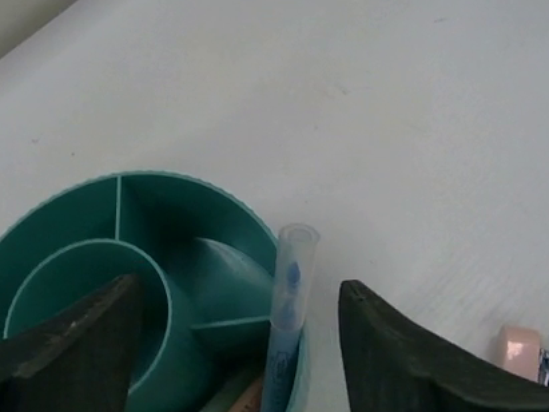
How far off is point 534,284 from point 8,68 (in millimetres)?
394

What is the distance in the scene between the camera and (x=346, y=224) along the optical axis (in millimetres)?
310

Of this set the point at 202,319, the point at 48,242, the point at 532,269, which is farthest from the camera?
the point at 532,269

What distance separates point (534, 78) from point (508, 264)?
13.0 centimetres

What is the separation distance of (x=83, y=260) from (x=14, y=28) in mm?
297

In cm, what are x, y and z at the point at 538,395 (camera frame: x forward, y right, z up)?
(6.9, 3.5, -2.5)

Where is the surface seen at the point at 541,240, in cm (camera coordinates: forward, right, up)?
(29.1, 14.7, -1.9)

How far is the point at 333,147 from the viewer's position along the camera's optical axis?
0.335 metres

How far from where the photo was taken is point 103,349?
0.114 m

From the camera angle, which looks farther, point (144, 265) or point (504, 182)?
point (504, 182)

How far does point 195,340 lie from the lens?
0.197 m

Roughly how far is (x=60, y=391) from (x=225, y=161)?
0.258m

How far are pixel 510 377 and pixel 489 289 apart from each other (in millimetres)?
217

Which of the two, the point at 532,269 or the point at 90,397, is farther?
the point at 532,269

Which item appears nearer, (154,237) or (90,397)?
(90,397)

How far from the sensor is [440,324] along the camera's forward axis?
0.277 m

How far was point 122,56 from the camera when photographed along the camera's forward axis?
39.2 cm

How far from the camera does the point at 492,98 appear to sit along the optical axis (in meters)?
0.337

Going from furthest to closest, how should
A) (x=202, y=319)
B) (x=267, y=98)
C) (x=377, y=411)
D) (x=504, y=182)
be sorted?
1. (x=267, y=98)
2. (x=504, y=182)
3. (x=202, y=319)
4. (x=377, y=411)

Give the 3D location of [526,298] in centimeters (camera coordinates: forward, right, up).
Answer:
(27.8, 13.3, -4.9)

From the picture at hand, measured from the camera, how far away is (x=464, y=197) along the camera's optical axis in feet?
1.013

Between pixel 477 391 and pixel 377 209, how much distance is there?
24.4 cm

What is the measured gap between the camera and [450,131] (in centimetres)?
33.0
